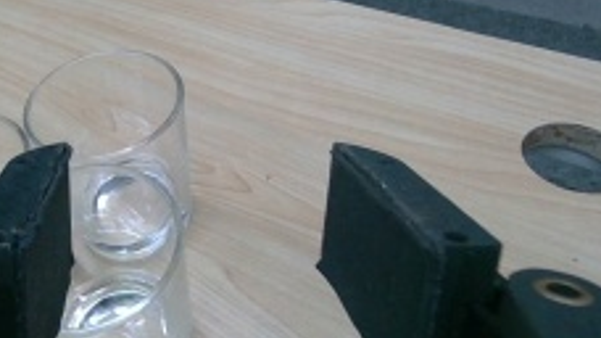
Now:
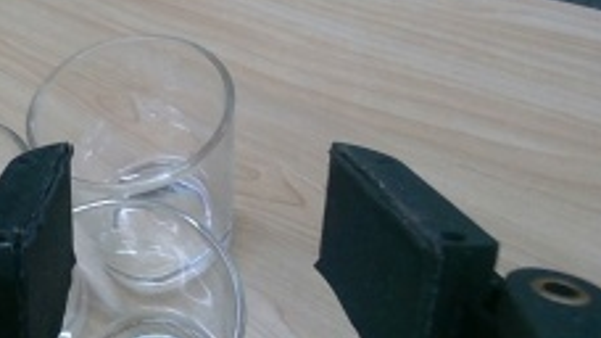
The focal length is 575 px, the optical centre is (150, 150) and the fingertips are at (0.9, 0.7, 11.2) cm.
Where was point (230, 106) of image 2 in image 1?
[179, 104]
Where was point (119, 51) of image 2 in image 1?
[97, 72]
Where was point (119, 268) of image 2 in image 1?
[97, 240]
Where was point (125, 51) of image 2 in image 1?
[102, 72]
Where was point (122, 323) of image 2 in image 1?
[98, 281]
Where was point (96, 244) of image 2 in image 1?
[80, 224]
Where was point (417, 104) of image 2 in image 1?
[345, 112]
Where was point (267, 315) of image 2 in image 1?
[217, 275]
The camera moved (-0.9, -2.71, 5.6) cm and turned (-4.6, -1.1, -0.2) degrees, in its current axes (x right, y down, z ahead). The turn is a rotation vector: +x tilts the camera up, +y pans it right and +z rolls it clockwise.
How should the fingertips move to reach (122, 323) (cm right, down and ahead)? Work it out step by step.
Match in image 1: (98, 281)
Lens distortion: small
With the camera's turn undone = (98, 281) rotated by (4.6, 1.1, 0.2) degrees = (109, 233)
Shift in y = 233 - 323 = -90 px
Pixels from centre = 233 - 150 = 83 px
Depth = (focal length * move down - pixels from centre * move ahead) / shift = (575 * (-2.71) - 83 * 5.6) / (-90) = (-1558.25 - 464.8) / (-90) = -2023.05 / (-90) = 22.5 cm
Right of the camera = (x - centre x) * depth / focal length = (122 - 150) * 22.5 / 575 = -1.1 cm
Down from the camera = (y - centre y) * depth / focal length = (323 - 150) * 22.5 / 575 = 6.8 cm
From the fingertips = (right, down, depth) - fingertips = (-1.1, 6.8, 22.5) - (0.9, 0.7, 11.2) = (-2.0, 6.1, 11.3) cm
If I closed now, would that point be between the fingertips? no
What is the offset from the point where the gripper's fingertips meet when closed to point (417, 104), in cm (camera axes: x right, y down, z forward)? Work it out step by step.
Match in image 1: (345, 112)
Lens distortion: small
With the camera's turn undone = (345, 112) rotated by (4.6, 1.1, 0.2) degrees = (359, 66)
Shift in x = 359 - 417 = -58 px
Pixels from centre = 359 - 150 = 209 px
Depth = (focal length * move right - pixels from centre * move ahead) / shift = (575 * (-0.9) - 209 * 5.6) / (-58) = (-517.5 - 1170.4) / (-58) = -1687.9 / (-58) = 29.1 cm
Right of the camera = (x - centre x) * depth / focal length = (417 - 150) * 29.1 / 575 = 13.5 cm
Down from the camera = (y - centre y) * depth / focal length = (104 - 150) * 29.1 / 575 = -2.3 cm
From the fingertips = (right, down, depth) - fingertips = (13.5, -2.3, 29.1) - (0.9, 0.7, 11.2) = (12.6, -3.0, 17.9) cm
If I closed now, would that point be between the fingertips? no
